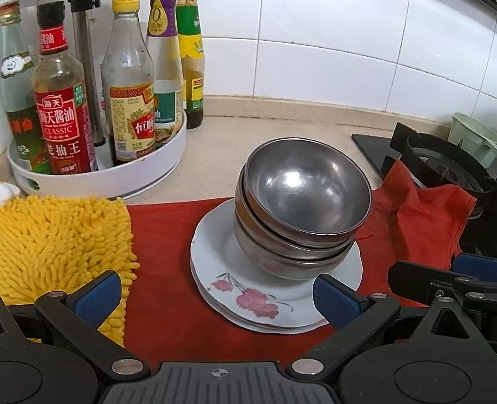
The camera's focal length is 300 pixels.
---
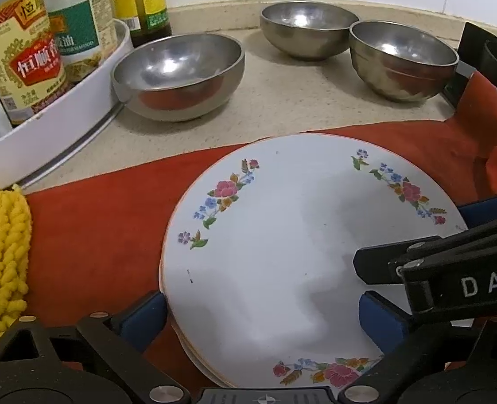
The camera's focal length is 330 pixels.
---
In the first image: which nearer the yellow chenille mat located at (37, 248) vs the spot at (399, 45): The yellow chenille mat located at (37, 248)
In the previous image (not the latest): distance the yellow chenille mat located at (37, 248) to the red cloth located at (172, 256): 16 cm
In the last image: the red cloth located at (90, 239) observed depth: 20 cm
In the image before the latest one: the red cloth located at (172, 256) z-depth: 32 cm
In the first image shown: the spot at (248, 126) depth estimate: 60 cm
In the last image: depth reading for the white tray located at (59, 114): 23 cm
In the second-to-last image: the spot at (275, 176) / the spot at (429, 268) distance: 17 cm
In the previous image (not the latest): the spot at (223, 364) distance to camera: 6 cm
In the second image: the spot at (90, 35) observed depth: 24 cm
